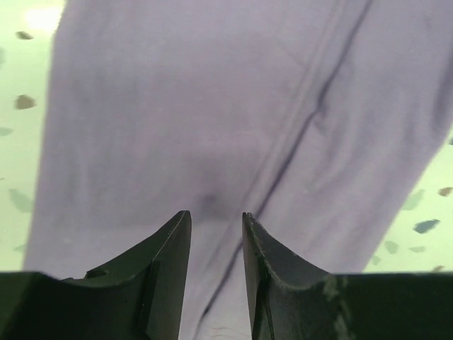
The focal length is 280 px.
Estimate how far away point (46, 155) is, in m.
0.161
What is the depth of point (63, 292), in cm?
3.8
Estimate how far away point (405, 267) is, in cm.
22.5
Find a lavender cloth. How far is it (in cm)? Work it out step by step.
Position in the image: (301, 113)
Edges: (39, 169), (422, 169)
Span in the image = 422 − 39 = 383 px
Actual span ≈ 25.3 cm
Distance from the camera = focal length × actual span ÷ span in the image = 280 × 25.3 ÷ 383 = 18.5 cm
